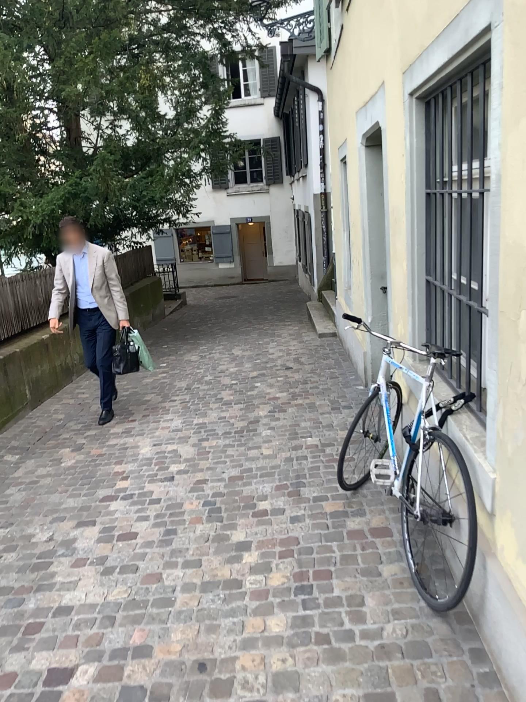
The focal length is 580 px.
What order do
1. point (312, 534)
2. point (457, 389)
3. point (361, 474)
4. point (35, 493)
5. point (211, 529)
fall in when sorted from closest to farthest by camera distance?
point (457, 389) < point (312, 534) < point (211, 529) < point (361, 474) < point (35, 493)

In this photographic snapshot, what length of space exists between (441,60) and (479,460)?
150 cm

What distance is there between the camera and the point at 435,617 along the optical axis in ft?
7.25

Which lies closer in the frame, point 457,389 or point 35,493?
point 457,389

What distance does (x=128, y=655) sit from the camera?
2.21 metres

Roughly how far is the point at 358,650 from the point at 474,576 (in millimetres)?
547

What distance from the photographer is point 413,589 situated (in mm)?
2377

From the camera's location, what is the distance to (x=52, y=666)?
7.20 ft

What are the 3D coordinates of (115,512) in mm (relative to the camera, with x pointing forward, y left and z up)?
(3428, 866, -999)

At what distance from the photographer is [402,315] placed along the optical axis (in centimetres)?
335

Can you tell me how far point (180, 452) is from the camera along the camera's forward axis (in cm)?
430

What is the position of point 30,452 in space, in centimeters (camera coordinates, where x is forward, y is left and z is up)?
(465, 185, -87)

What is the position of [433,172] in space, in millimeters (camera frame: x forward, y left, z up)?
(2697, -794, 791)

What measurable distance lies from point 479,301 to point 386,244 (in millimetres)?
1431

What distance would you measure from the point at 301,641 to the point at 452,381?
128 centimetres

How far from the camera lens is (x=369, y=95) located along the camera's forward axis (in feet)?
13.1

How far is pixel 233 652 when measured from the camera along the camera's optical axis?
2154 mm

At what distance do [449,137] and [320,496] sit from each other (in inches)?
78.2

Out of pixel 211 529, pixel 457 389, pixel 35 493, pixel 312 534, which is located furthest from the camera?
pixel 35 493

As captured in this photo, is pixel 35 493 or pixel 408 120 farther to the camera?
pixel 35 493

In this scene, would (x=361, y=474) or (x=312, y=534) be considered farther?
(x=361, y=474)

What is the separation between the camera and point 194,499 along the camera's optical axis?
348cm

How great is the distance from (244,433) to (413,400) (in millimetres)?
1634
